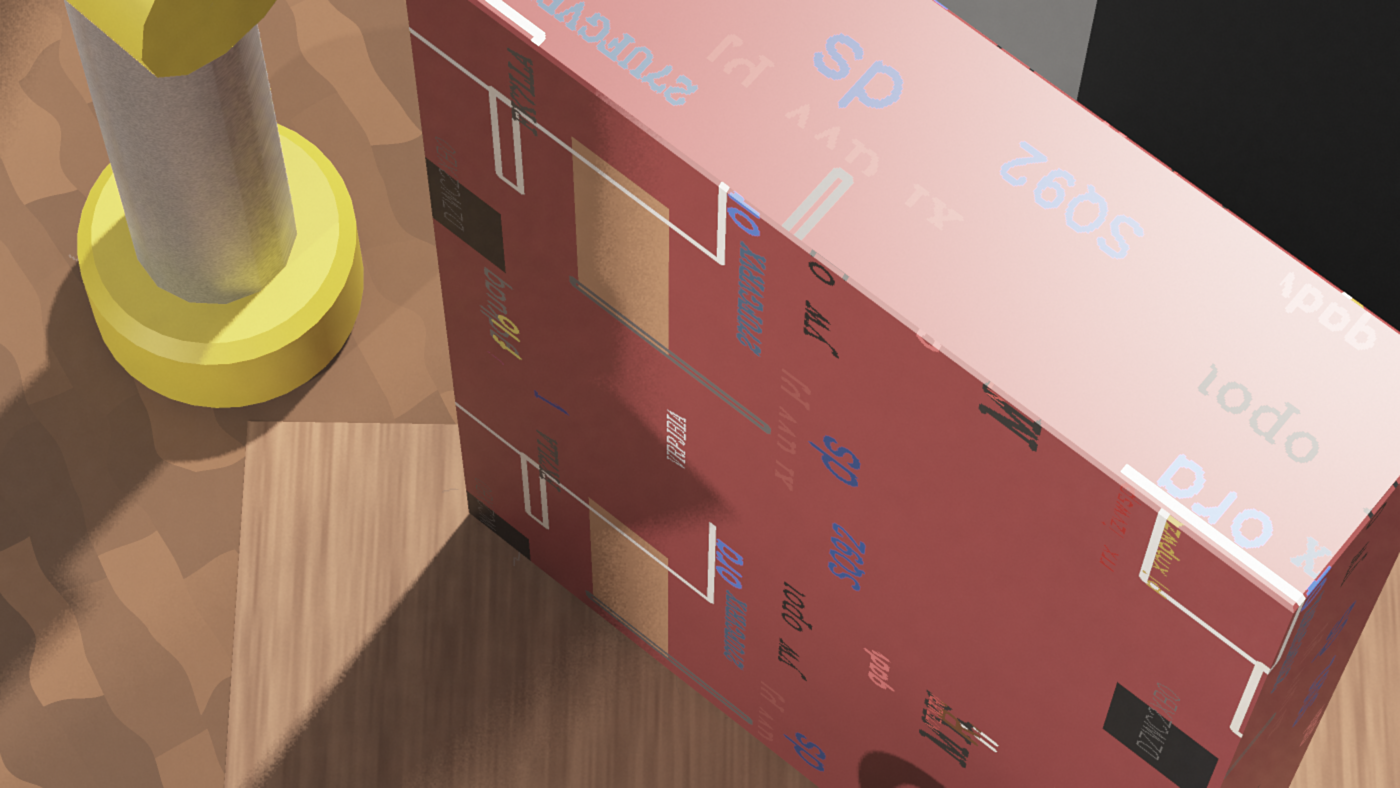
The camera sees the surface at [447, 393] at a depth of 1012mm.
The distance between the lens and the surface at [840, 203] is 716mm.
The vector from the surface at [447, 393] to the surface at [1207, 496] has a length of 353mm.
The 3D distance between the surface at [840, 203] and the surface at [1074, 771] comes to 169mm.
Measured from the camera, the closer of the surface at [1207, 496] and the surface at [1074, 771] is the surface at [1207, 496].
